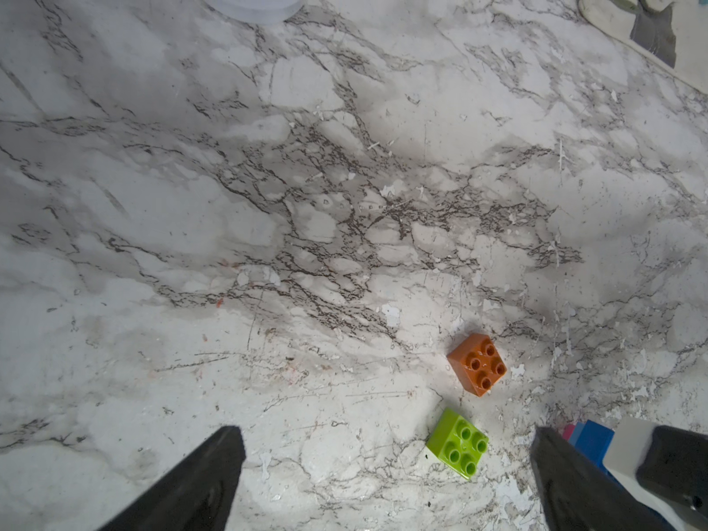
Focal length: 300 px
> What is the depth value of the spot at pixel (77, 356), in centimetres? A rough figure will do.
Approximately 18 centimetres
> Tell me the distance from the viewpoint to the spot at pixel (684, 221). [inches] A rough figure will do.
Approximately 12 inches
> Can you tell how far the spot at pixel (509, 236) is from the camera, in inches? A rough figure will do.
Approximately 10 inches
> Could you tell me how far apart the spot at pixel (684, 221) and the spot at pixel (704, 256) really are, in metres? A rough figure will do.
Approximately 0.05 metres
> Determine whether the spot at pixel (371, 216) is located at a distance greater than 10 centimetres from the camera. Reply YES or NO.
YES
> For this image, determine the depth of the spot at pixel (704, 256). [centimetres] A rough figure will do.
Approximately 31 centimetres
